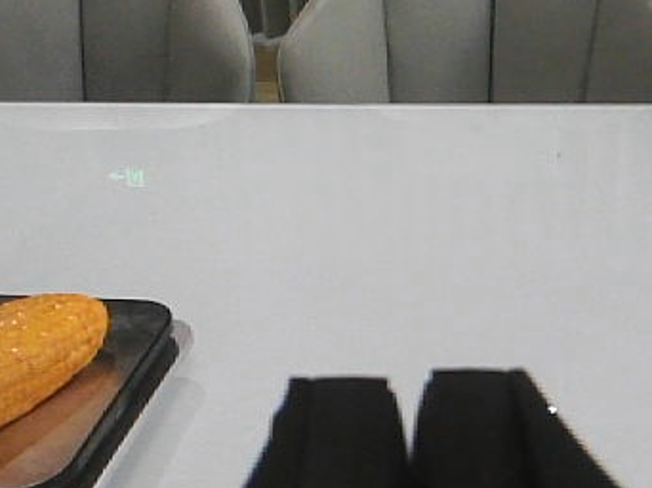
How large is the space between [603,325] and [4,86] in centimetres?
98.3

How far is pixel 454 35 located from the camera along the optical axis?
117.5 centimetres

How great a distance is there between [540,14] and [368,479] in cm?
111.5

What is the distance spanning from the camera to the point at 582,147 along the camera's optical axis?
30.20 inches

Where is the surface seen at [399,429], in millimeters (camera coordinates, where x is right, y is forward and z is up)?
(8, 105, -20)

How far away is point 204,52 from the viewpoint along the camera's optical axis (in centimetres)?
115.1

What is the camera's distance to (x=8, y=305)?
16.37 inches

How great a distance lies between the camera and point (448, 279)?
0.571 m

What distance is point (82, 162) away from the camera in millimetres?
801

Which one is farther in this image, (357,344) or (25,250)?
(25,250)

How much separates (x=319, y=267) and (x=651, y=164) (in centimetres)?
29.9

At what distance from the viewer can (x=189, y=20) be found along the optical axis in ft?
3.830

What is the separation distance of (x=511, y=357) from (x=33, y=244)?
343 millimetres

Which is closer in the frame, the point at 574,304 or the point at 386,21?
the point at 574,304

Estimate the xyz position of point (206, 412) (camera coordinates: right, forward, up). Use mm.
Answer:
(-57, 461, -80)

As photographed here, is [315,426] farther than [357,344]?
No

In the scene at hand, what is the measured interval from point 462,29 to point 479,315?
0.720 meters

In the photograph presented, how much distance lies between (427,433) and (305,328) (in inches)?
16.81

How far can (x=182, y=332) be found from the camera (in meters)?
0.493

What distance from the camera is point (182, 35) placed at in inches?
46.52

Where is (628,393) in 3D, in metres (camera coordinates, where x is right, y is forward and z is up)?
(0.147, 0.454, -0.073)

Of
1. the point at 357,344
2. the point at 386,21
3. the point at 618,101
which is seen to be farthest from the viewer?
the point at 386,21

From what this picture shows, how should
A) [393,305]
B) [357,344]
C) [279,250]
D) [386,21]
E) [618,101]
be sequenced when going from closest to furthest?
1. [357,344]
2. [393,305]
3. [279,250]
4. [618,101]
5. [386,21]
